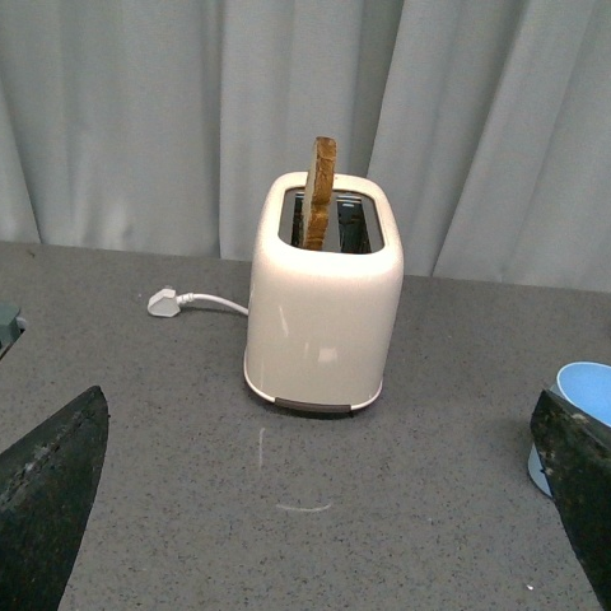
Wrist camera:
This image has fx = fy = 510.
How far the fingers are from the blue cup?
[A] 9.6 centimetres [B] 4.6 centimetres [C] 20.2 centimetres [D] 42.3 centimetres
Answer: [D]
